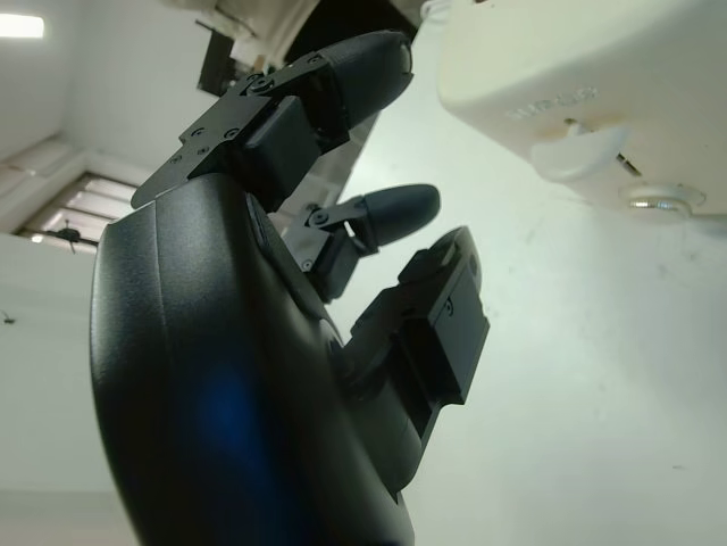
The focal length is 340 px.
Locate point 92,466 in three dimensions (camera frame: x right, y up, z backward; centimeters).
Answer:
(-151.3, -117.3, -191.4)

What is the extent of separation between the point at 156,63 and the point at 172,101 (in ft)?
1.185

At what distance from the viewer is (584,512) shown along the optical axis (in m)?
0.198

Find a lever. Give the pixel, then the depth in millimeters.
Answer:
[578,148], 137 millimeters

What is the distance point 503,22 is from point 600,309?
183 millimetres

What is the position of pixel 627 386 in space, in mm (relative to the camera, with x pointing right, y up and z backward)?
(162, -73, -198)

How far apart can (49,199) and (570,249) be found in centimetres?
472.0

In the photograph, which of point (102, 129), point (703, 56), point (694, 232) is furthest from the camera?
point (102, 129)

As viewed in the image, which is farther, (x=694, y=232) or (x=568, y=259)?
(x=568, y=259)

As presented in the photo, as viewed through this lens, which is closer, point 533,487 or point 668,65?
point 668,65

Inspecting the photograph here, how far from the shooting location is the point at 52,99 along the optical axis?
3.426m

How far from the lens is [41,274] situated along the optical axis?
102.47 inches

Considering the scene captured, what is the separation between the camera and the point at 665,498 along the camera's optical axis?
0.170m

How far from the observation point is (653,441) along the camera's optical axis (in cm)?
18.2

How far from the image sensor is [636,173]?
16.3 centimetres

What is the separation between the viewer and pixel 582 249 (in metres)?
0.239

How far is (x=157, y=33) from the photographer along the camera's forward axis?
3193 millimetres

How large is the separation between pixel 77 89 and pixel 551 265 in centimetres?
485.8
